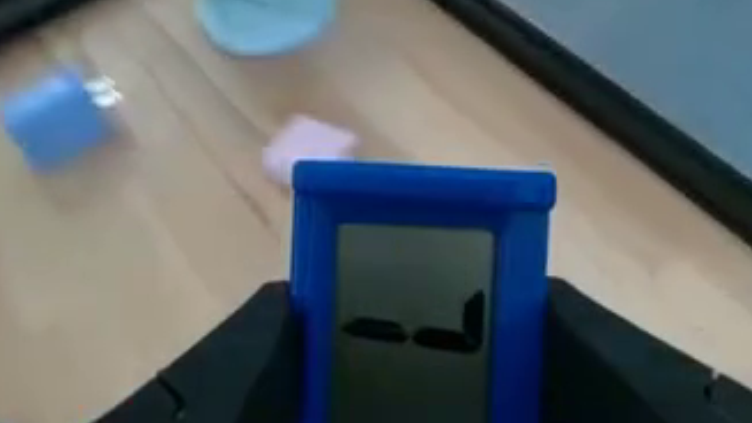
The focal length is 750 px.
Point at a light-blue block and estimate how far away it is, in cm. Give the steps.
Location: (56, 120)
Opposite edges: (16, 143), (93, 96)
Apparent size = √((93 - 16)² + (143 - 96)²) = 90 px
Physical size ≈ 5.5 cm
Distance from the camera = focal length · physical size / apparent size = 750 · 5.5 / 90 = 45.8 cm
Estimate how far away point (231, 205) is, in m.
0.45
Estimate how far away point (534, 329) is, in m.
0.10
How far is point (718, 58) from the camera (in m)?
1.57
